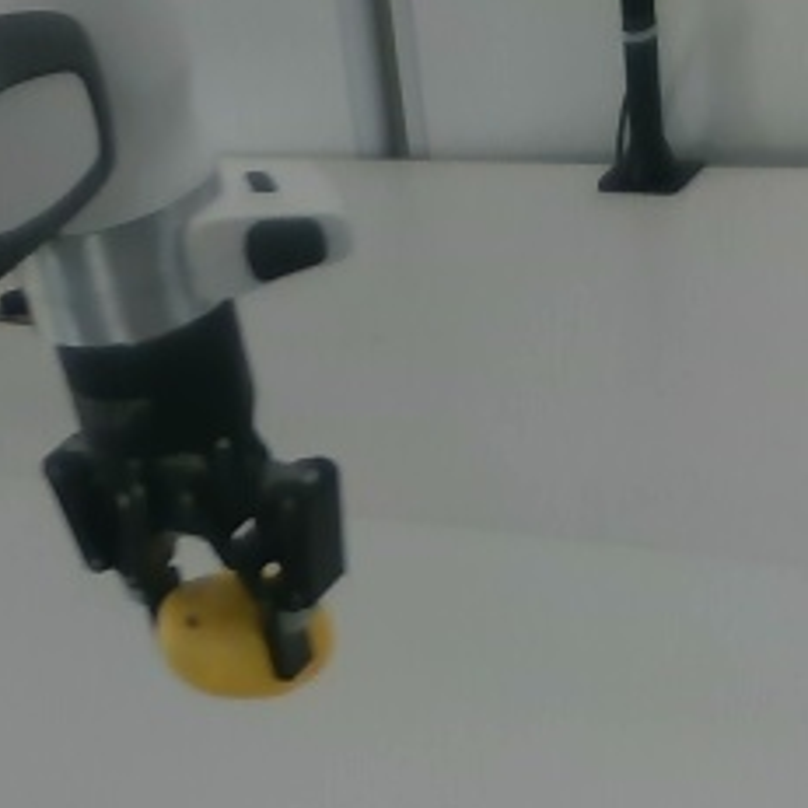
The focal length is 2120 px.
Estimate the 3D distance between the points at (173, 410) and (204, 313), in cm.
4.3
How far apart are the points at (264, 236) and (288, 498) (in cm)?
10.4
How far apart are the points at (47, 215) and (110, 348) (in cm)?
11.2
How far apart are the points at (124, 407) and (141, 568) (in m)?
0.109
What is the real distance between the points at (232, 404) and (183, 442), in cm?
2.6
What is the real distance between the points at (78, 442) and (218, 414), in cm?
10.1
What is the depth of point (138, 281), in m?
0.794
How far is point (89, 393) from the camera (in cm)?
83.7
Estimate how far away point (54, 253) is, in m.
0.792
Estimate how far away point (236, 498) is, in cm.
86.2
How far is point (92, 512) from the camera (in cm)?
92.4
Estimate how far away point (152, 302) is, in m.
0.800
